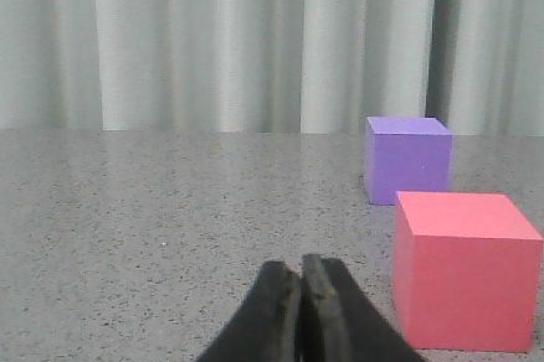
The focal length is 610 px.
Operator: In top-left-origin pixel coordinates, is the y of the purple cube at [410, 149] minus the y of the pinkish-red cube at [467, 251] positive or negative?
Robot: Negative.
Operator: If the two objects were slid sideways until they lined up along the camera's line of sight, which would be blocked from view, the purple cube at [410, 149] or the pinkish-red cube at [467, 251]?
Robot: The purple cube.
Operator: In photo terms, if a rope tied to the purple cube at [410, 149] is pulled leftwards, does the purple cube at [410, 149] move toward the centre or away from the centre?
Robot: Toward the centre.
